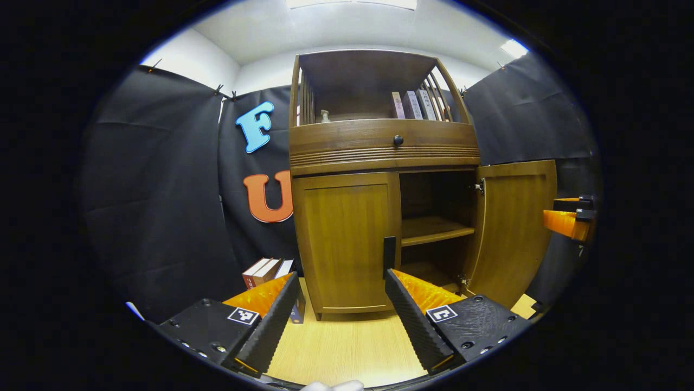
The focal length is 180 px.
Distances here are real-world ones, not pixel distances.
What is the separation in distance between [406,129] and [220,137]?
97.3cm

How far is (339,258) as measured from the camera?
42.8cm

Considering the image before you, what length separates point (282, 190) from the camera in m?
0.832

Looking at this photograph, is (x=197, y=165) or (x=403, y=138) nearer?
(x=403, y=138)

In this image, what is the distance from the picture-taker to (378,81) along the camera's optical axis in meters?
0.627

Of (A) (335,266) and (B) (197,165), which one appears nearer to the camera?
(A) (335,266)

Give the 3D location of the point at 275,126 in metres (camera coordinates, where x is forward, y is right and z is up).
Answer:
(0.818, -0.379, 0.447)

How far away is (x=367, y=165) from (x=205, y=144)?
2.792ft

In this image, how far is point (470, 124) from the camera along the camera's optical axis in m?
0.386

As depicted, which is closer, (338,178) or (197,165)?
(338,178)

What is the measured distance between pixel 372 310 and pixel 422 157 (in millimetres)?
543

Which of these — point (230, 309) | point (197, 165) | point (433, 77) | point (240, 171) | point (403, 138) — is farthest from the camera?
point (240, 171)

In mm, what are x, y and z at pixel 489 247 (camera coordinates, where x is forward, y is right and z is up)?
(344, 408, -156)

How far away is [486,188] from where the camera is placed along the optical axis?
35.8cm

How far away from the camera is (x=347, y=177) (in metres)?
0.403

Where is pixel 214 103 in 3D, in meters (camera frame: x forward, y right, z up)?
(0.652, -0.766, 0.631)

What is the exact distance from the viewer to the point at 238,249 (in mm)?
831

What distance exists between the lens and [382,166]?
39.8 centimetres

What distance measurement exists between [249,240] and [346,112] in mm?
926

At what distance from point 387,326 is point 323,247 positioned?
435 millimetres

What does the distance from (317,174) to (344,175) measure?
2.43 inches

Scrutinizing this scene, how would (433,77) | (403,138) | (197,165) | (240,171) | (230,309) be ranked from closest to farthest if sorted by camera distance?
(230,309)
(403,138)
(433,77)
(197,165)
(240,171)

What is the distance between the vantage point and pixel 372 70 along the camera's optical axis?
54.9cm
